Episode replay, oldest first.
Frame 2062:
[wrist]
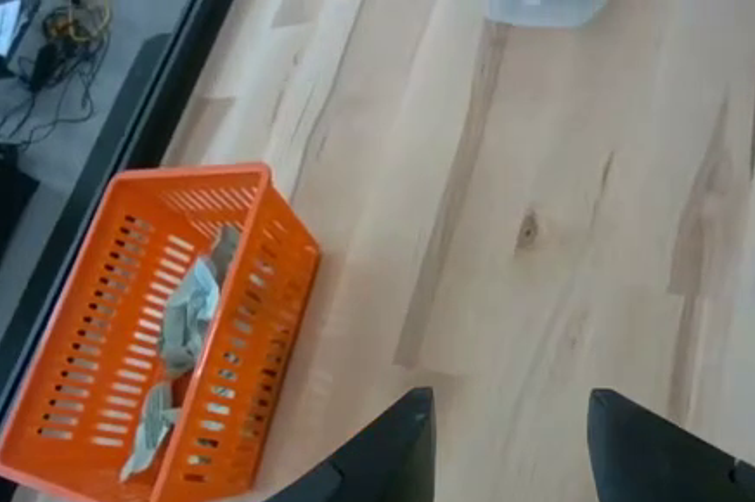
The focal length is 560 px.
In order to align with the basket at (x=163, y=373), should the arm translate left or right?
left
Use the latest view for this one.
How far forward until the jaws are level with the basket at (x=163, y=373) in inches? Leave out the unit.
6.8
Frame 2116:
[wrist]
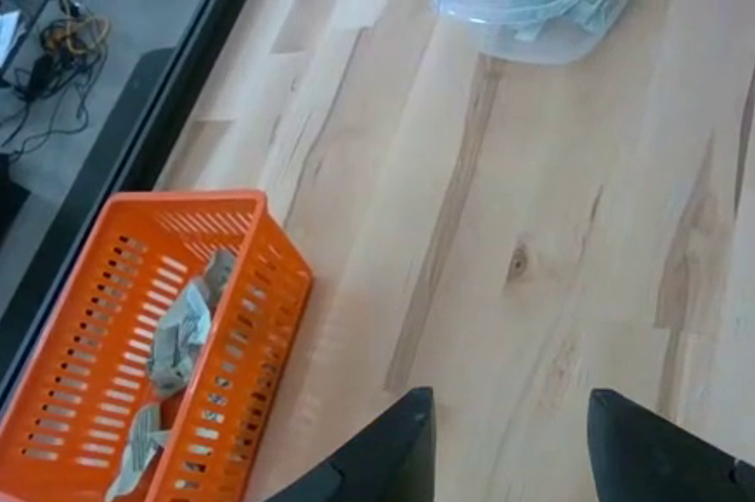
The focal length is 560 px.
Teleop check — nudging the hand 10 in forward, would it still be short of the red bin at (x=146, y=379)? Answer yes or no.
No
